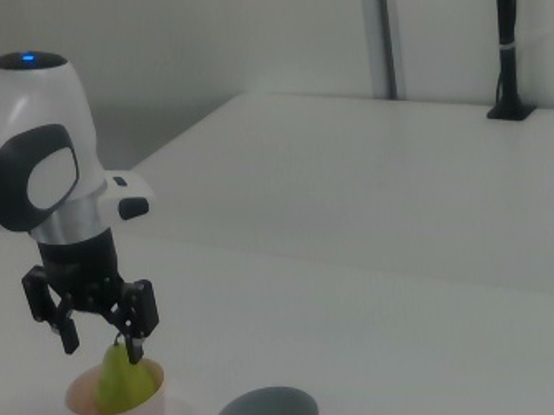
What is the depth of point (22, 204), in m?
0.883
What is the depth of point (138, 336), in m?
1.106
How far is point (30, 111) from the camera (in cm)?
90.2
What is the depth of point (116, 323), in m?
1.089
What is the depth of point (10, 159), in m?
0.868
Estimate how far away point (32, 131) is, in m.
0.897
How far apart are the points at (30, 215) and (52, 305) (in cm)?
25.2
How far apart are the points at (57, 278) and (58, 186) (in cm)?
15.4
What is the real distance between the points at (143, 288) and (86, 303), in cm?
7.0
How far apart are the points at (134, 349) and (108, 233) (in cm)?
14.2
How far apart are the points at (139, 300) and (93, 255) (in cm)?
6.8
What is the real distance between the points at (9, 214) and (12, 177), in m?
0.033
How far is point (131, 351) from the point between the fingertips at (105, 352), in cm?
4.8
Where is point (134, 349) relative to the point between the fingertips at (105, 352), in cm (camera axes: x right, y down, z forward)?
4.0, -0.5, -2.6
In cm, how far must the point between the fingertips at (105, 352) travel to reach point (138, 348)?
5.4
